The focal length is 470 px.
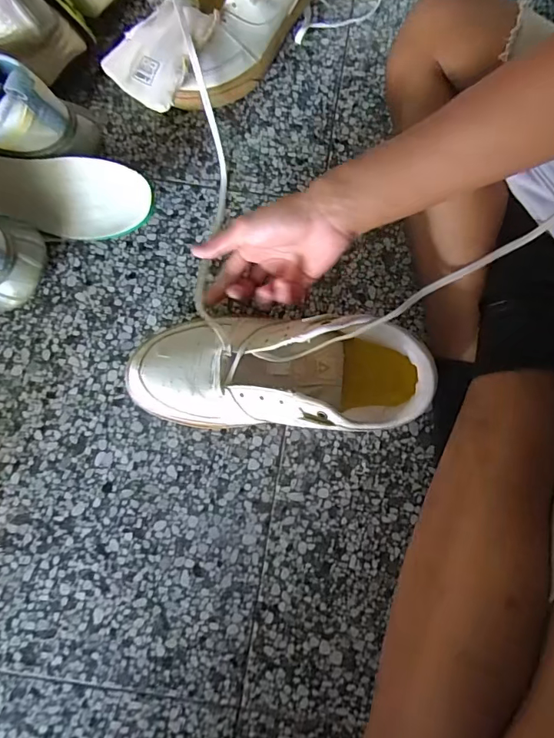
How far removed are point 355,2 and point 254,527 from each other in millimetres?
641

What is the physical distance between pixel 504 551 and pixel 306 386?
0.663 feet

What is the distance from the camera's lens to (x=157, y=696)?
48.4 cm

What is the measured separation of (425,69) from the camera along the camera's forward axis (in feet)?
1.268

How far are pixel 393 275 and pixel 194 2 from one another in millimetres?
365

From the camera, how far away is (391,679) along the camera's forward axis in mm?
327

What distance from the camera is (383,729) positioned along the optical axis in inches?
12.52

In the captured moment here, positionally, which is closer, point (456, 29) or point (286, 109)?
point (456, 29)

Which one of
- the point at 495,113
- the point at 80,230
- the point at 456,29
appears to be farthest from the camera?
the point at 80,230

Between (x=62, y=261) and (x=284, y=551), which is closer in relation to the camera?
(x=284, y=551)

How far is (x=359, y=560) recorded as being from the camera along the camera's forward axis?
1.561ft

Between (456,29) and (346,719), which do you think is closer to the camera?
(456,29)

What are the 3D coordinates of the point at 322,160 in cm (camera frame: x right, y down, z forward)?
(6.0, -25.3, 52.8)

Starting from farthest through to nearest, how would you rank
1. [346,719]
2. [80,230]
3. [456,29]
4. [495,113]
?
[80,230] → [346,719] → [456,29] → [495,113]

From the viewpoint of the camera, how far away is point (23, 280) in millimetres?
503

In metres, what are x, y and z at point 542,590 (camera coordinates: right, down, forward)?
(0.178, 0.140, 0.308)

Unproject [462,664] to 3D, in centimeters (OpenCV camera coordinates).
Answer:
(12.1, 17.9, 30.8)

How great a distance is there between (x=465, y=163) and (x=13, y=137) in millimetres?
434

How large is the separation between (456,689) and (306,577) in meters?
0.192

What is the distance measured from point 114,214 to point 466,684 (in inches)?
19.76

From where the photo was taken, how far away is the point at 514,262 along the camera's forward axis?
1.268 ft

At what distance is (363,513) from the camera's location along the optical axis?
0.479 metres

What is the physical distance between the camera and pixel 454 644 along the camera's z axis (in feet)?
1.026
